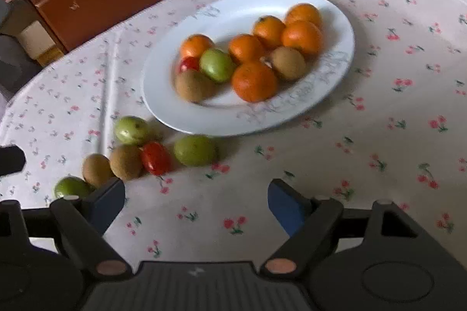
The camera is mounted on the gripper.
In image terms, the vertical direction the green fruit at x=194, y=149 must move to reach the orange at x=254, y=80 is up.
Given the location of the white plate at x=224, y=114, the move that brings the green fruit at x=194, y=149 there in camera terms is 22 mm to the right, 24 mm up and 22 mm forward.
